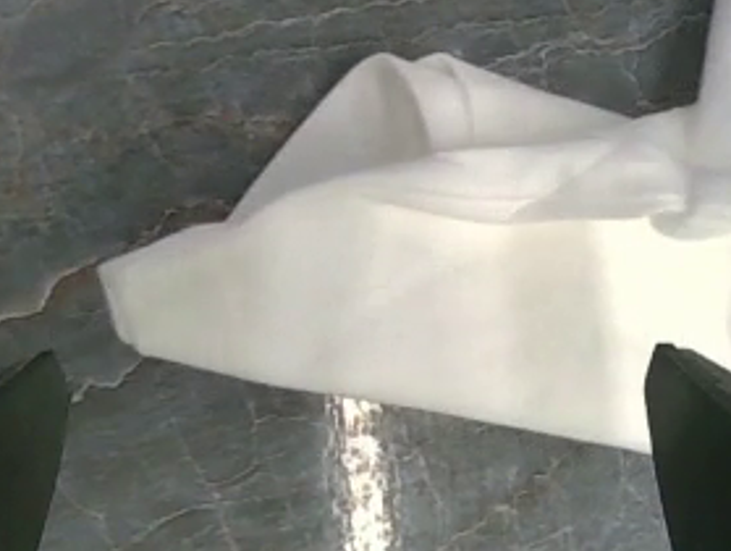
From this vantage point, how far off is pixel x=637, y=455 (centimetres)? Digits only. 25.1
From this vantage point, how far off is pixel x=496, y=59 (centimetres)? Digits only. 24.3
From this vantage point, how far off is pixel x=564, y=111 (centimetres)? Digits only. 22.8
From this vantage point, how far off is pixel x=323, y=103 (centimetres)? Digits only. 22.8
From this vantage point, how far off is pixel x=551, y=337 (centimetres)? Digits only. 22.9
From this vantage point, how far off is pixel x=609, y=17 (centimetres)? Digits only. 25.2
